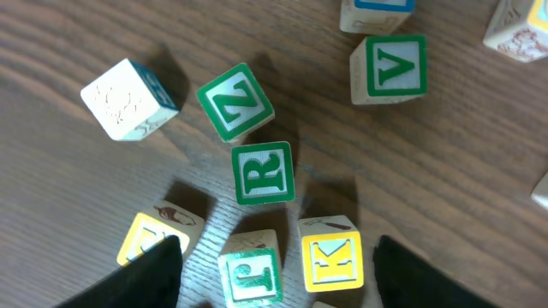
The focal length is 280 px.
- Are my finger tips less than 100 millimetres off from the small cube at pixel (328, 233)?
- yes
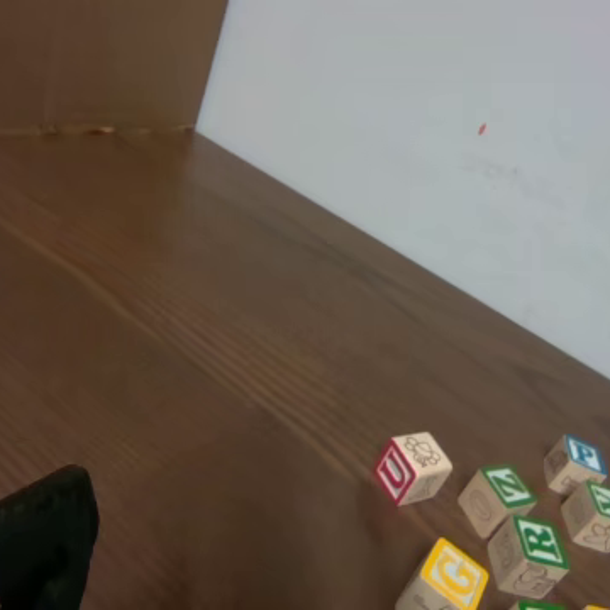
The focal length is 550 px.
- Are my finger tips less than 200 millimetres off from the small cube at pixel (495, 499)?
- no
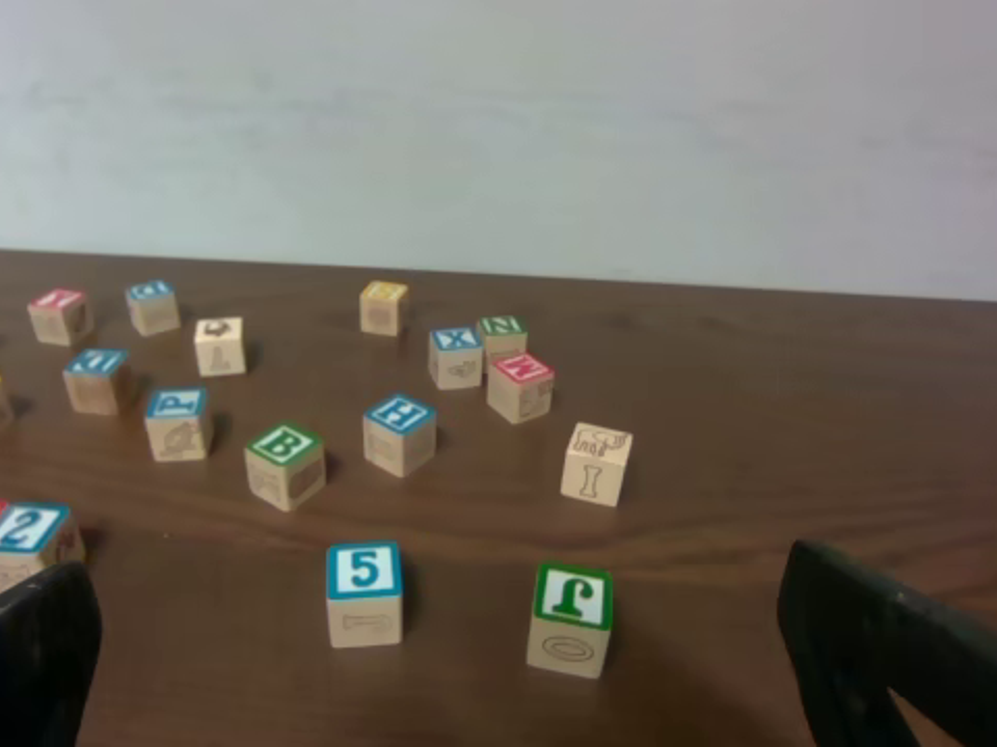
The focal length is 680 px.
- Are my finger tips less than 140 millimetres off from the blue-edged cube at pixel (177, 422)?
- no
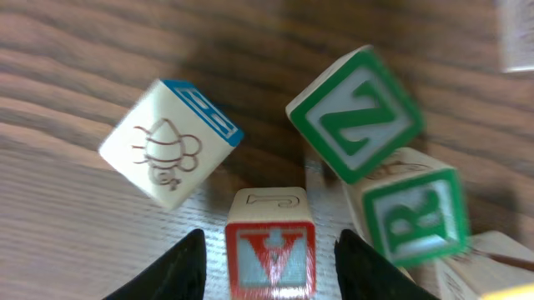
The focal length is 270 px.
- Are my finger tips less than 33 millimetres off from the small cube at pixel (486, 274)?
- no
